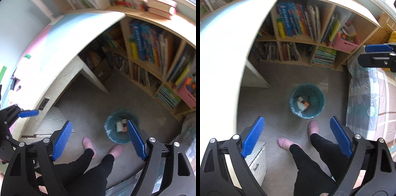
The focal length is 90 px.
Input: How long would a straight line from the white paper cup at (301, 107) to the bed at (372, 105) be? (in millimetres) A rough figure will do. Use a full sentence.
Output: The distance separating the white paper cup at (301, 107) and the bed at (372, 105) is roughly 549 mm.
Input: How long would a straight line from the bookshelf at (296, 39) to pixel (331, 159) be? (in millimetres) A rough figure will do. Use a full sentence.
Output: The distance separating the bookshelf at (296, 39) and pixel (331, 159) is roughly 732 mm.
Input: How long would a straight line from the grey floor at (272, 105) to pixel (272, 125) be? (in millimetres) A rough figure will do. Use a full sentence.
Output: The distance separating the grey floor at (272, 105) and pixel (272, 125) is roughly 184 mm.
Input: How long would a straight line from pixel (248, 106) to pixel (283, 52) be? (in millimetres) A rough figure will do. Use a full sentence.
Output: The distance separating pixel (248, 106) and pixel (283, 52) is roughly 598 mm.
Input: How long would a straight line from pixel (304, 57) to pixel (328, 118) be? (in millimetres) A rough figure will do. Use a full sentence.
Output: The distance separating pixel (304, 57) and pixel (328, 118) is roughly 666 mm.
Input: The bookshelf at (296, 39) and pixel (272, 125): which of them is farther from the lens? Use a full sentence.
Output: Between the bookshelf at (296, 39) and pixel (272, 125), the more distant from the lens is pixel (272, 125).
